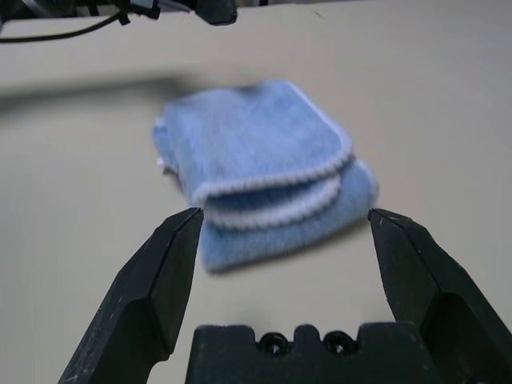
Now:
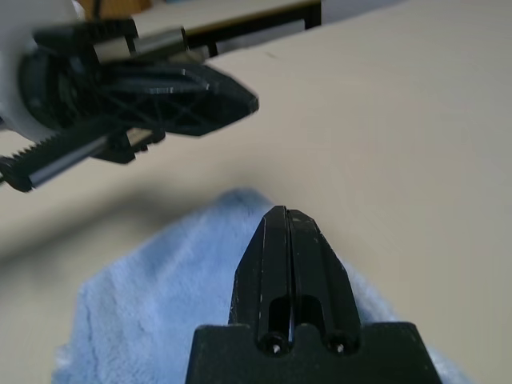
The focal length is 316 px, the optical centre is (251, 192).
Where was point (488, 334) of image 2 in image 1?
[387, 169]
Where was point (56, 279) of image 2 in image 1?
[127, 107]
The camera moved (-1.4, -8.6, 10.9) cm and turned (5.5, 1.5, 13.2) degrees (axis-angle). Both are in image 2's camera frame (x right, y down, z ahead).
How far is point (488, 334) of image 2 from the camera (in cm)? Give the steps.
Match in image 1: (387, 169)
Lens distortion: small
Corrected for the turn = (387, 169) rotated by (-5.5, -1.5, -13.2) degrees = (371, 170)
Shift in y = 170 - 334 = -164 px
Pixels from centre = 170 - 192 = -22 px
Depth = (focal length * move down - pixels from centre * move ahead) / shift = (316 * (-8.6) - (-22) * 10.9) / (-164) = (-2717.6 - (-239.8)) / (-164) = -2477.8 / (-164) = 15.1 cm
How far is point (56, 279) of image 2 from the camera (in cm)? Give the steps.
Match in image 1: (127, 107)
Lens distortion: small
Corrected for the turn = (127, 107) rotated by (-5.5, -1.5, -13.2) degrees = (107, 169)
Shift in y = 169 - 279 = -110 px
Pixels from centre = 169 - 192 = -23 px
Depth = (focal length * move down - pixels from centre * move ahead) / shift = (316 * (-8.6) - (-23) * 10.9) / (-110) = (-2717.6 - (-250.7)) / (-110) = -2466.9 / (-110) = 22.4 cm
